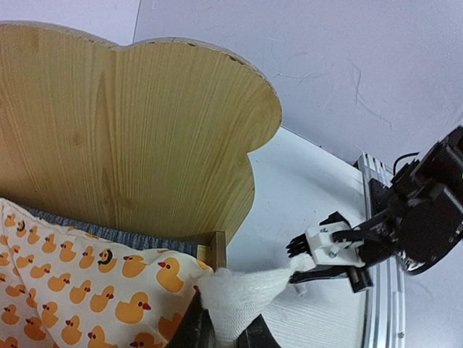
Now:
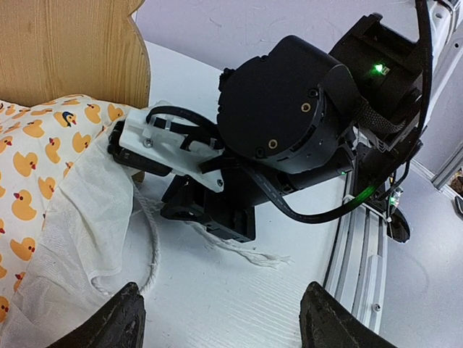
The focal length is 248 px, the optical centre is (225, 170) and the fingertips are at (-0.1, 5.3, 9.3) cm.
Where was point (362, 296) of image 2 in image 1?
[391, 326]
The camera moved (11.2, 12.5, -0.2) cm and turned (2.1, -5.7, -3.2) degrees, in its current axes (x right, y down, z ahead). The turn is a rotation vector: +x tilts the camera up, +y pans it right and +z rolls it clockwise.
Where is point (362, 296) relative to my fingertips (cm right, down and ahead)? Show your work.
Match in image 1: (391, 326)
Lens distortion: too large to triangulate
Depth by eye ~ 24.8 cm
Right of the camera ~ 17.0 cm
Down from the camera ~ 15.6 cm
Offset = (right, down, depth) - fingertips = (17.0, 15.6, 24.8) - (-0.1, 5.3, 9.3) = (17.1, 10.3, 15.5) cm
Would the fingertips close on that exact spot? no
